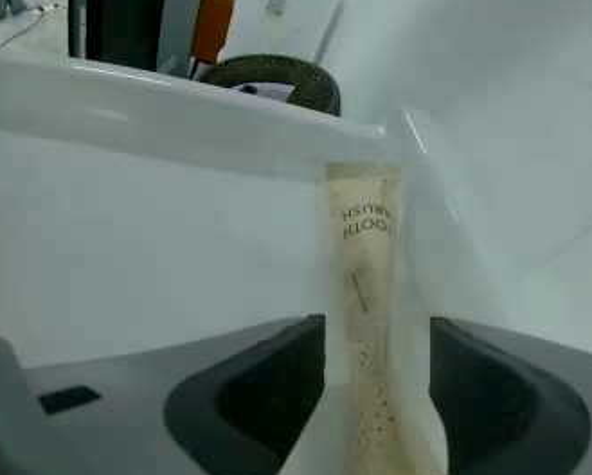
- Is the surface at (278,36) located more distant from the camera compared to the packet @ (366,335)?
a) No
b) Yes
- b
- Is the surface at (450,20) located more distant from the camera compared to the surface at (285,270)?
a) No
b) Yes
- b
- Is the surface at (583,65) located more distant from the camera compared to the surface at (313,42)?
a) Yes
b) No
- b
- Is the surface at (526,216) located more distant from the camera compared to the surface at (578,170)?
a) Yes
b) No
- a
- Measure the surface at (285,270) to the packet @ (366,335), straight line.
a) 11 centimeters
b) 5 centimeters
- b
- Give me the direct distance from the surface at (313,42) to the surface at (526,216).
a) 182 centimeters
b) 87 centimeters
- b
